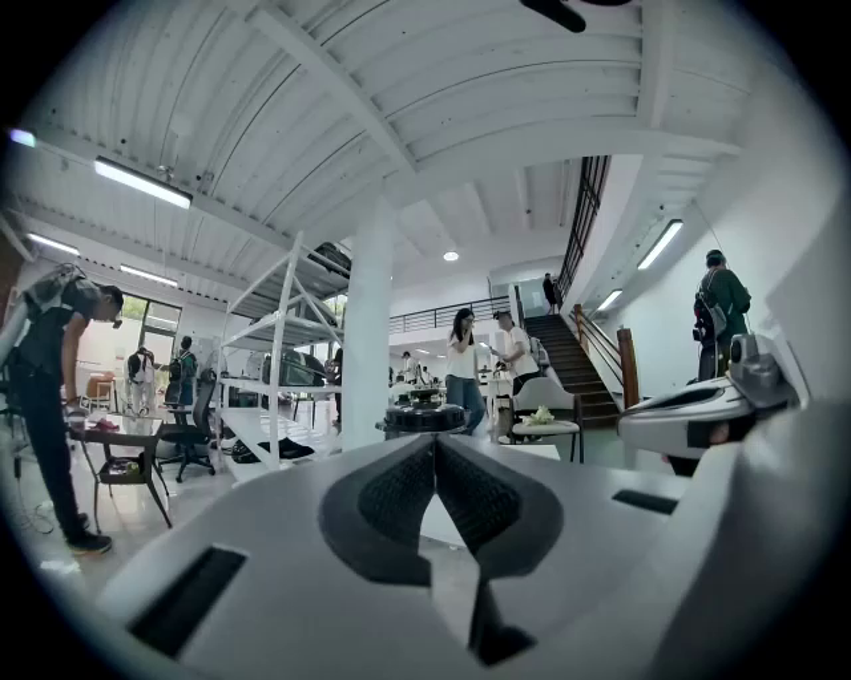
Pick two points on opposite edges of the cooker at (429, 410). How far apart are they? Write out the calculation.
Actual size ≈ 22.8 cm
Edges: (385, 415), (462, 408)
Size in pixels = √((462 - 385)² + (415 - 408)²) = 77 px
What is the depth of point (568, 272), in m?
4.51
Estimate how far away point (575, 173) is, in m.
3.82
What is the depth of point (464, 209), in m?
5.54
